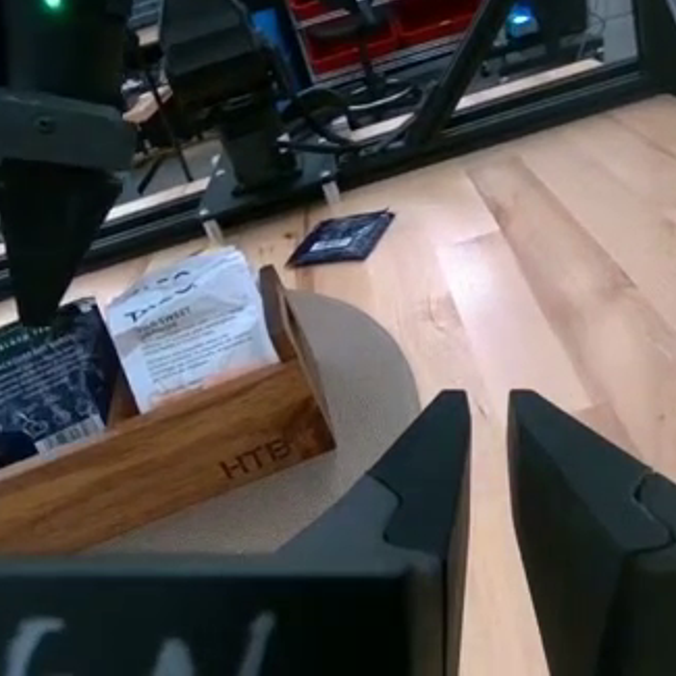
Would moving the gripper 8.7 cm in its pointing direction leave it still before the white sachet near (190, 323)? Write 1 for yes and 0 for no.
1
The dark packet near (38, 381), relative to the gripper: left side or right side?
left
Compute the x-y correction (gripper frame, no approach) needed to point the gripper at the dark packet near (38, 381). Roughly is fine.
left: 0.19 m / down: 0.08 m
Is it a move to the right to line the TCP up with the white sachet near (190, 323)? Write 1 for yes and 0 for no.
0
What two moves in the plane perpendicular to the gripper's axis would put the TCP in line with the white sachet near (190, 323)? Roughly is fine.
left: 0.11 m / down: 0.05 m
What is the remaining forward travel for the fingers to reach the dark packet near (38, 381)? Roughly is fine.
0.18 m
